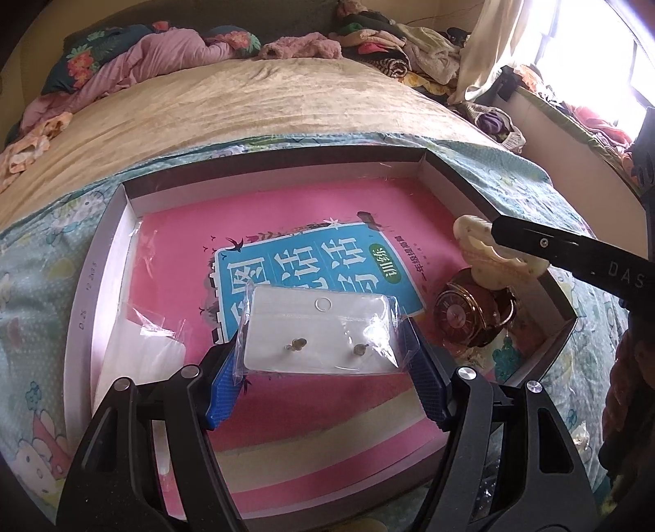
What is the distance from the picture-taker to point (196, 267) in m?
0.150

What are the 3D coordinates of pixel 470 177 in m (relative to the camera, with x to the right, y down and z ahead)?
(0.190, -0.110, 0.282)

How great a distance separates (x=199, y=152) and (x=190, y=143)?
0.038m

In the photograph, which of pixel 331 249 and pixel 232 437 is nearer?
pixel 232 437

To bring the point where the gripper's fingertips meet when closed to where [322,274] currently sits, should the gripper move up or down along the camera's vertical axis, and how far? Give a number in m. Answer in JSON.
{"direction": "up", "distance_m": 0.026}

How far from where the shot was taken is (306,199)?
0.206 metres

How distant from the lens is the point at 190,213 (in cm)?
18.1

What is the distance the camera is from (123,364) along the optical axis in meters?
0.079

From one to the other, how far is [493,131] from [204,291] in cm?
152.8

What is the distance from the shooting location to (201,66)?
0.779 meters

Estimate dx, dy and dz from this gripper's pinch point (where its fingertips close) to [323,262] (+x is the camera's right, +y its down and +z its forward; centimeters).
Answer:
(-0.2, -3.4, 3.1)

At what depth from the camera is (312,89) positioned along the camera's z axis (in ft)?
1.612

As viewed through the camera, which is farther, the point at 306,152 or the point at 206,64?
the point at 206,64

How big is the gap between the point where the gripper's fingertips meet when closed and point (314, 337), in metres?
0.034

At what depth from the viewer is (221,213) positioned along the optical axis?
185 mm

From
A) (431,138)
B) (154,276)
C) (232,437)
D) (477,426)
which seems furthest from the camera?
(431,138)

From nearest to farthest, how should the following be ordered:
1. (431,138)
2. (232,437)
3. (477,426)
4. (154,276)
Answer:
(477,426), (232,437), (154,276), (431,138)

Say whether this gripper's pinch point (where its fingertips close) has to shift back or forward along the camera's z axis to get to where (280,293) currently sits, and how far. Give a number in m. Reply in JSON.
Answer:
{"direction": "back", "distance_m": 0.024}

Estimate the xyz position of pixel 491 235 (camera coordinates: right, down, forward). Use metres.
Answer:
(0.107, -0.017, 0.139)

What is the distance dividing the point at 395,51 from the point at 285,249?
1.553 meters

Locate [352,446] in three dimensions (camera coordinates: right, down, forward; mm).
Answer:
(12, 86, 94)

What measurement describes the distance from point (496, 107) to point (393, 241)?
75.07 inches

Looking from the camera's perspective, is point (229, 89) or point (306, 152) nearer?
point (306, 152)

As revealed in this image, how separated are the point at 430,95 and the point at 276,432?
1.730m

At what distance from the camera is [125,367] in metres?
0.078

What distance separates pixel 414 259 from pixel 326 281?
68mm

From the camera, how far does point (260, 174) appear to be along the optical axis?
0.652 ft
